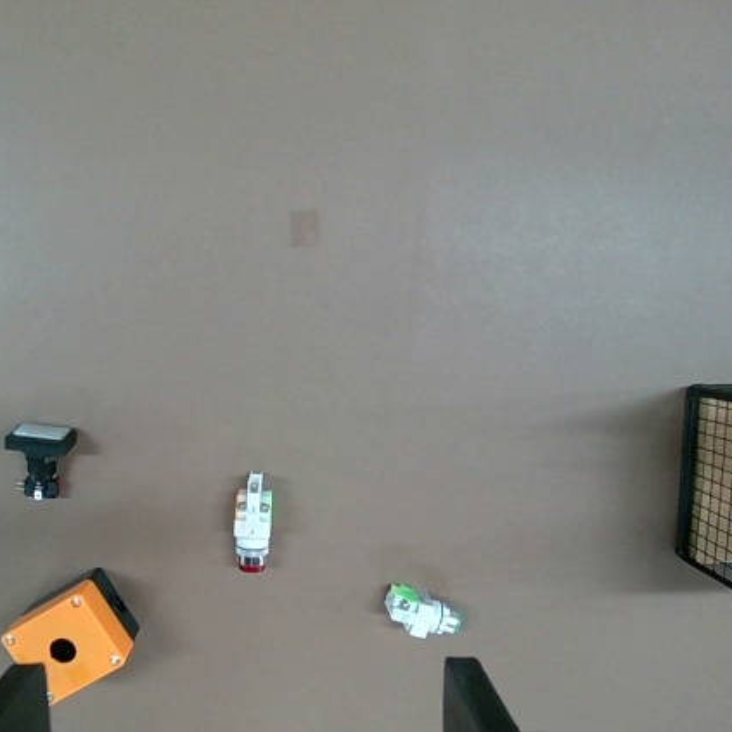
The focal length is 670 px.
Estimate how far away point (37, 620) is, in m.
0.537
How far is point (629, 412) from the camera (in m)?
0.581
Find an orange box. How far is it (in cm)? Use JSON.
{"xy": [77, 630], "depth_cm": 53.7}
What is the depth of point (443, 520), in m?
0.594
